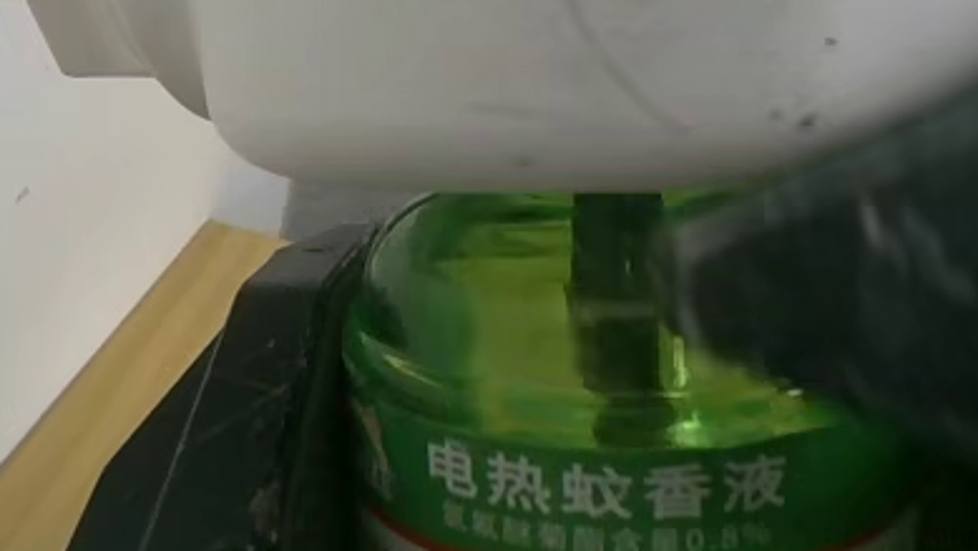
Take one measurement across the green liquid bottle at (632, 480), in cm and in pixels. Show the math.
Physical size ≈ 3.7 cm
Endpoints: (360, 480), (911, 480)
Size in pixels = 911 - 360 = 551 px
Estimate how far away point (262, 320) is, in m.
0.07
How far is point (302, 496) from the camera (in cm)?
6.0
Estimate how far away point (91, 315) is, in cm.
37.5
